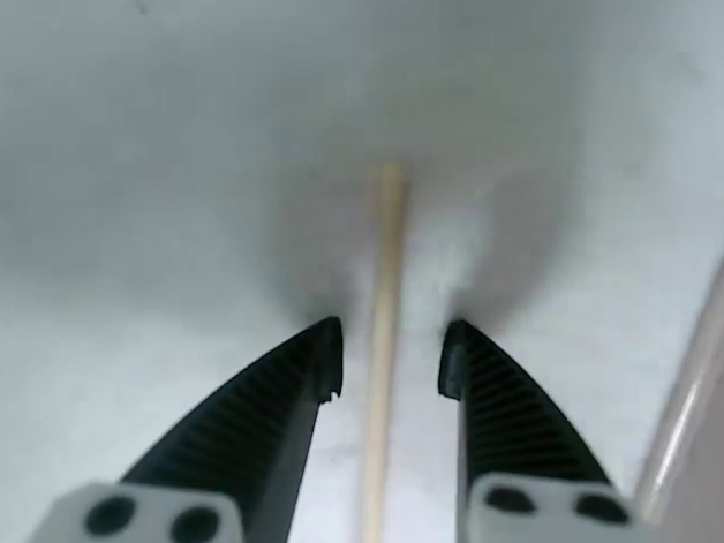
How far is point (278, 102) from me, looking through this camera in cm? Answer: 11.3 cm
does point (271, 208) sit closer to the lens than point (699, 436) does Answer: Yep
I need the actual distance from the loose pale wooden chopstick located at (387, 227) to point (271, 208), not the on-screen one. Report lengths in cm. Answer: 2.8 cm
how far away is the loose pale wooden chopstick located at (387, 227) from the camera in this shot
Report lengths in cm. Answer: 12.8 cm
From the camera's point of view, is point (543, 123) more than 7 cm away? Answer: Yep
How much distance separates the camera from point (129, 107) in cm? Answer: 11.3 cm
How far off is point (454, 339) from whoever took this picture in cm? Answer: 12.6 cm
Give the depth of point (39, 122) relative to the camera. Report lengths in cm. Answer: 11.4 cm
